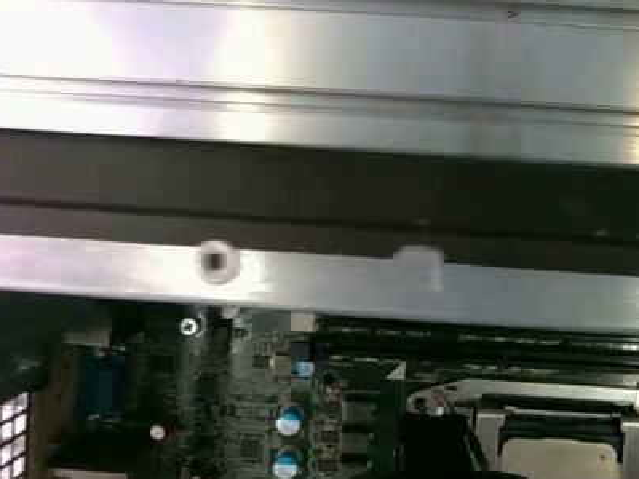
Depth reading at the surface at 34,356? 6.5in
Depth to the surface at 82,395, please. 8.7in
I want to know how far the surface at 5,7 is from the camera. 10.2in
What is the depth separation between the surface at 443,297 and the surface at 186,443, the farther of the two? 6.3in
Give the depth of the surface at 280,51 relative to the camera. 9.8in
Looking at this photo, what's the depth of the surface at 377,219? 2.8in
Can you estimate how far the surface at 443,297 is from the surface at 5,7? 10.0in
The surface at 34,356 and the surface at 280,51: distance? 5.6in
